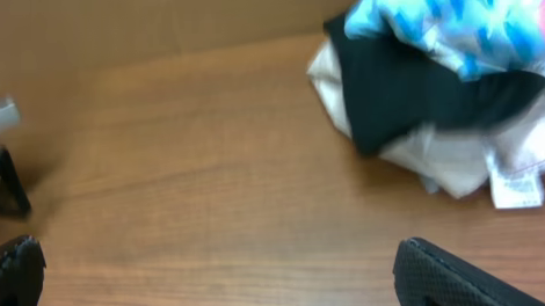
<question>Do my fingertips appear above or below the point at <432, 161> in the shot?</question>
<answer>below</answer>
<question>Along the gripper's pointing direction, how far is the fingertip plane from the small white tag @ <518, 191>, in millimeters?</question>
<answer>202 millimeters</answer>
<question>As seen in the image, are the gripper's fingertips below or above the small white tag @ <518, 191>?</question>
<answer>below</answer>
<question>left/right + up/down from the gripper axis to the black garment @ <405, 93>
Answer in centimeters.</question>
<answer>16.2 centimeters to the right / 4.4 centimeters down</answer>
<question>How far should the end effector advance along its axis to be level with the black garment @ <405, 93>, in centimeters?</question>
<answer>23.7 centimeters</answer>
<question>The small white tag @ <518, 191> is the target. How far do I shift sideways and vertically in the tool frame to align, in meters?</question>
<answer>0.263 meters to the right / 0.123 meters down</answer>
